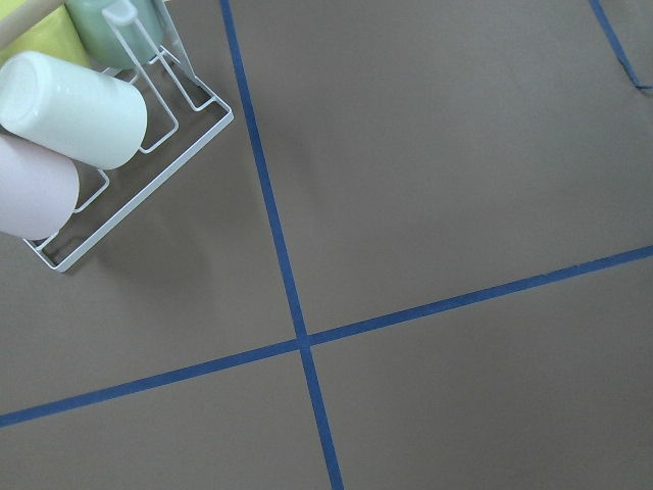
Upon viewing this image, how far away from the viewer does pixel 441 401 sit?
41.0 centimetres

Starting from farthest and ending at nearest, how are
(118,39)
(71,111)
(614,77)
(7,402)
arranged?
(614,77) → (7,402) → (118,39) → (71,111)

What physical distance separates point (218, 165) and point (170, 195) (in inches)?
2.13

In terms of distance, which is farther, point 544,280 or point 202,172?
point 202,172

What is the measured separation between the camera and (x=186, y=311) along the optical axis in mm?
430

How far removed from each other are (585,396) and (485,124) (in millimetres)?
270

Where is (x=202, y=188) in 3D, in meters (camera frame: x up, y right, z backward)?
(0.058, -0.121, -0.461)

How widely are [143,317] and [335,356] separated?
0.176 metres

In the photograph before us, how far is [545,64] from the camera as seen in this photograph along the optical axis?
0.494 m

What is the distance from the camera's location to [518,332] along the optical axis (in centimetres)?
42.5

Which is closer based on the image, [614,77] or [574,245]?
[574,245]

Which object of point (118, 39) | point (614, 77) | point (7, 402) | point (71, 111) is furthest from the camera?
point (614, 77)

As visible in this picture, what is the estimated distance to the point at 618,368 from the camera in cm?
41.6

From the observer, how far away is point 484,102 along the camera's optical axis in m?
0.483

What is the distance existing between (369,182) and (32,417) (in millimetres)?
367

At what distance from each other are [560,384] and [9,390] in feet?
1.578

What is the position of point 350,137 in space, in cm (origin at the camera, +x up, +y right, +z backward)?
(11.0, 2.3, -47.4)

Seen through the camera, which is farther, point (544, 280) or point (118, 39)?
point (544, 280)

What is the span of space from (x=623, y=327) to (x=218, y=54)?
47.5 cm

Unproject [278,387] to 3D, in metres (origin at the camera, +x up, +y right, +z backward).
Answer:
(-0.121, -0.043, -0.413)

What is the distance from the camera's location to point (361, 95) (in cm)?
48.6

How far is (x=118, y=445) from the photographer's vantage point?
401 millimetres

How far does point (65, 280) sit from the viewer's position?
43.8 cm
